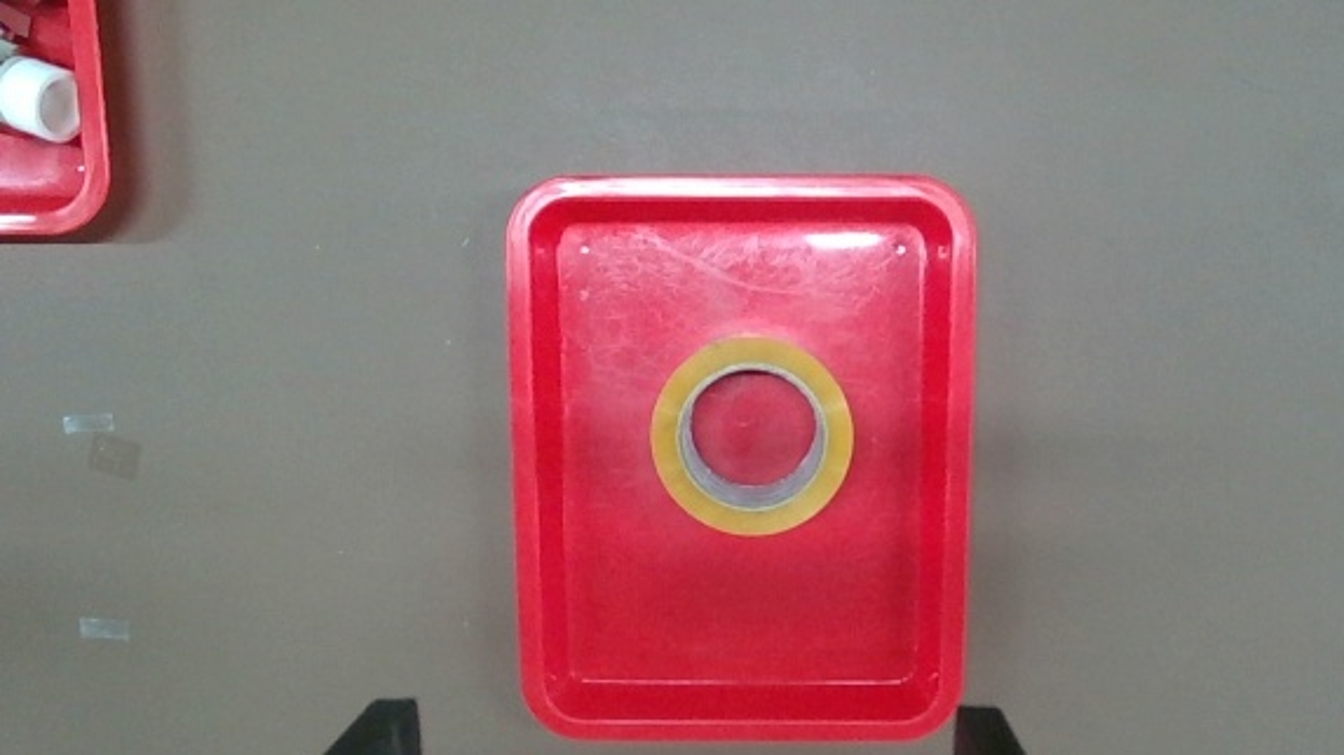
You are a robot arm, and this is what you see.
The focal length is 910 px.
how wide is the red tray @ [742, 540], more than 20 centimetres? yes
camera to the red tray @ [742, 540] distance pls The camera is 0.561 metres from the red tray @ [742, 540].
